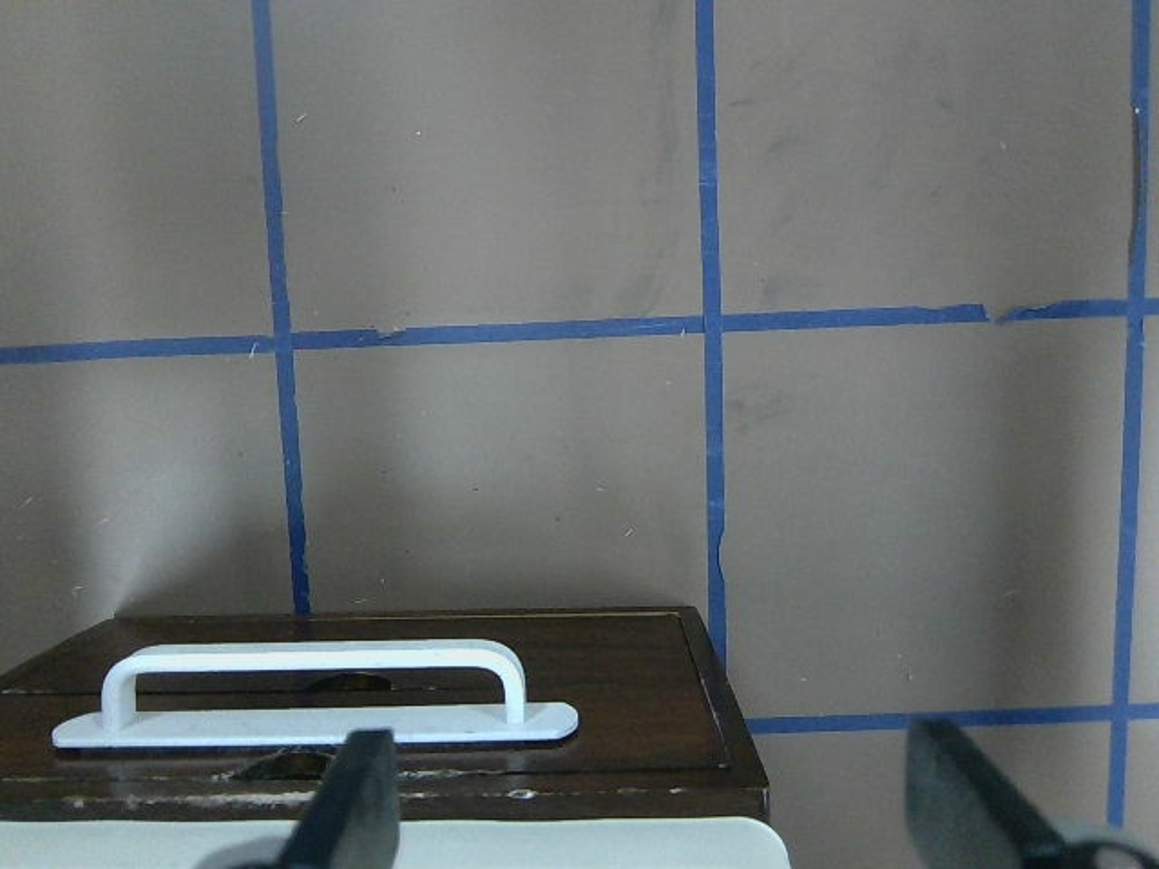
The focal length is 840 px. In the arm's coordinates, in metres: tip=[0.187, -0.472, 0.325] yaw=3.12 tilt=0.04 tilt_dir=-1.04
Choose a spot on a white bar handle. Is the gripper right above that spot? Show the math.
White bar handle: pixel (344, 652)
Where the gripper would land: (619, 504)
Error right in the image ≈ -0.111 m
Error up in the image ≈ -0.035 m
Image right, in the arm's axes = (cos(yaw), sin(yaw)) = (cos(3.12), sin(3.12)) = (-1.000, 0.022)
Image up, in the arm's axes = (-sin(yaw), cos(yaw)) = (-0.022, -1.000)
Move = error right · image right + error up · image up = -0.111 · (-1.000, 0.022) + (-0.035) · (-0.022, -1.000) = (0.112, 0.033) m
Goal = tip + move = (0.187, -0.472) + (0.112, 0.033) = (0.299, -0.439) m
Length of the move = √(0.112² + 0.033²) = 0.117 m
Lined up (within 0.02 m)? 0.117 ≥ 0.02, so no
